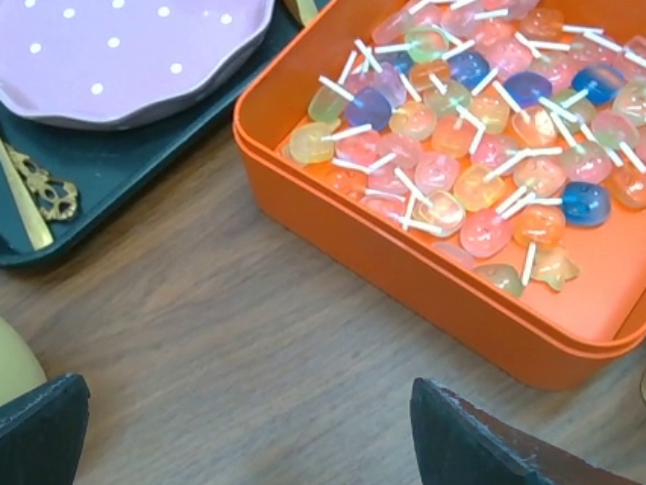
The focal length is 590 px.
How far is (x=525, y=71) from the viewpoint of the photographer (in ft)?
1.042

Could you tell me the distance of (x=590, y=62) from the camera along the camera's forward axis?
1.047 feet

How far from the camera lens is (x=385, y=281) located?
26.6cm

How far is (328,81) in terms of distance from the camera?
303mm

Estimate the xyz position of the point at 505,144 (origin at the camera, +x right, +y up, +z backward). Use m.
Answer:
(0.088, 0.047, -0.299)

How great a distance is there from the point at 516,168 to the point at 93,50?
9.60 inches

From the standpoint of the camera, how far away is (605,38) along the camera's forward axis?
0.321 metres

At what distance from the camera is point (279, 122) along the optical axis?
0.979 ft

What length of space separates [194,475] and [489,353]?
0.136 m

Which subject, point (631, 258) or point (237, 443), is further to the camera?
point (631, 258)

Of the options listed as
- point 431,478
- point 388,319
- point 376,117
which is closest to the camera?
point 431,478

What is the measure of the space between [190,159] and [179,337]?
10.0cm

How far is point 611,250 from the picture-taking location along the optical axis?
0.277 meters

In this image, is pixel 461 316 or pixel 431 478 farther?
pixel 461 316

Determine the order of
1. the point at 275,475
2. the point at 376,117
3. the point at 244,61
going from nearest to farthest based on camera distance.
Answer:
the point at 275,475
the point at 376,117
the point at 244,61

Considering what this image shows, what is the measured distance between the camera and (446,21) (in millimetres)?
334

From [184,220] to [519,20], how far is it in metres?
0.208

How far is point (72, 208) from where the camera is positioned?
0.999 feet

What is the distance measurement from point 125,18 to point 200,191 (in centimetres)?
12.7

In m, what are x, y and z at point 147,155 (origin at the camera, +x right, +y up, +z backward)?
(-0.095, 0.047, -0.320)

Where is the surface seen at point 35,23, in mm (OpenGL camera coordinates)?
(-175, 133, -357)

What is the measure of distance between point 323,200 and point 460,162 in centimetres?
9.3

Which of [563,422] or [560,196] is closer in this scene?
[563,422]
